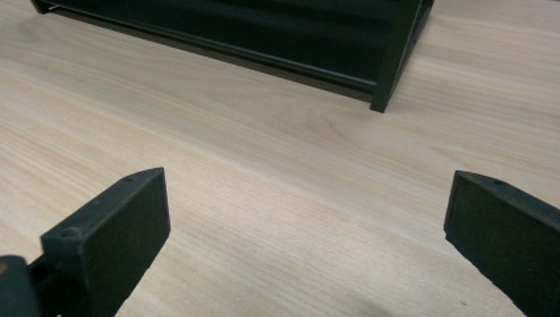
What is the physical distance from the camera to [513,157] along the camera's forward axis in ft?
0.584

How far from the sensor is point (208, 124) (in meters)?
0.206

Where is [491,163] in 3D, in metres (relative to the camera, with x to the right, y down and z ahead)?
(0.131, 0.003, 0.176)

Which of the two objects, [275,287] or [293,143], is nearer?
[275,287]

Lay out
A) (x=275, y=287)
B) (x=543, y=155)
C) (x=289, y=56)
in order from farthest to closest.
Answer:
1. (x=289, y=56)
2. (x=543, y=155)
3. (x=275, y=287)

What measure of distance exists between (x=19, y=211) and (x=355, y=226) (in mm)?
185

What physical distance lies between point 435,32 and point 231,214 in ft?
0.918

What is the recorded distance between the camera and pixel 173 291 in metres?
0.131

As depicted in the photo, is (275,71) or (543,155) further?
(275,71)

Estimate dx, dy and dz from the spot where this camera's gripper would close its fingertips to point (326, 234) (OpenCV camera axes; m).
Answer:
(0.016, 0.033, 0.037)

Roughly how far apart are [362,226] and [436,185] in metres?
0.055

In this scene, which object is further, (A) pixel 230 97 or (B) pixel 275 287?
(A) pixel 230 97

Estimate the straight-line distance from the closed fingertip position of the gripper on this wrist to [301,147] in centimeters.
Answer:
8.0

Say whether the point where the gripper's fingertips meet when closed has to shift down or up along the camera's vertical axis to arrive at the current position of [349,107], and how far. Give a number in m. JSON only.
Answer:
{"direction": "up", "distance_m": 0.045}

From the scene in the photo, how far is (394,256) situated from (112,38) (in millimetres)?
322

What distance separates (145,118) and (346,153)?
0.146 m

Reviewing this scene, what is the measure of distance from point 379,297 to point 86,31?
1.200 feet

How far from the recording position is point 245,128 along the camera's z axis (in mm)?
202

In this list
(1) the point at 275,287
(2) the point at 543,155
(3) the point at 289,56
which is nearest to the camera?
(1) the point at 275,287

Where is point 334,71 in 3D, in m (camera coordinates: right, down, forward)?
(0.041, -0.065, 0.215)

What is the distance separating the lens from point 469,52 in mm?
265

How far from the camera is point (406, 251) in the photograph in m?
0.142

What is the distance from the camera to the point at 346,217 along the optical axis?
0.512ft

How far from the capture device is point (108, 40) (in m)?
0.291

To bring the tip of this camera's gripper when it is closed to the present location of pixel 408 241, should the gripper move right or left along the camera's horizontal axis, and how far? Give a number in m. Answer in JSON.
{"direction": "right", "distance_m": 0.057}

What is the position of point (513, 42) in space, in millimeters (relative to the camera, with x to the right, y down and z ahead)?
(223, -110, 272)

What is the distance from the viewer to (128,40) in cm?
29.1
